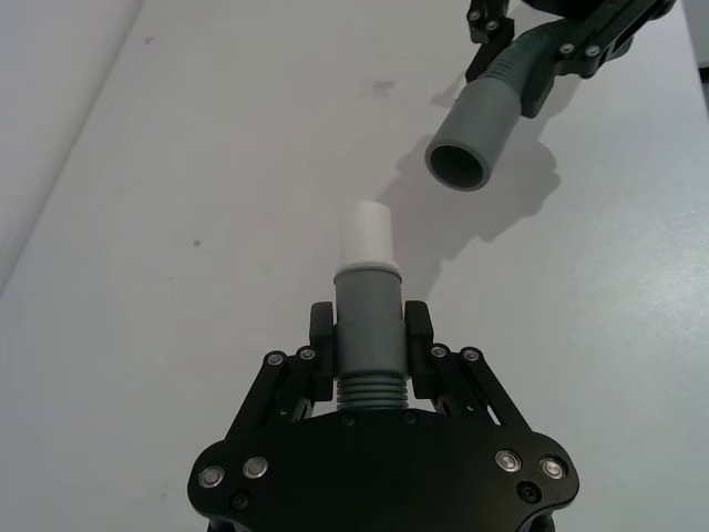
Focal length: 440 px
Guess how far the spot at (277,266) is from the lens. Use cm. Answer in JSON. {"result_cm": 26.3}
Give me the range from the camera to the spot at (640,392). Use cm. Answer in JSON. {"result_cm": 20.2}
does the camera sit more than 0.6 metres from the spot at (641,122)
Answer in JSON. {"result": false}
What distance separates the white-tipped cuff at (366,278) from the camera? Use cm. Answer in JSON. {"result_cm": 14.4}
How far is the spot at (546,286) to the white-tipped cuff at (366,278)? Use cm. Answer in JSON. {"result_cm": 13.4}
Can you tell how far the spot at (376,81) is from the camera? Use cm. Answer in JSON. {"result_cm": 34.4}
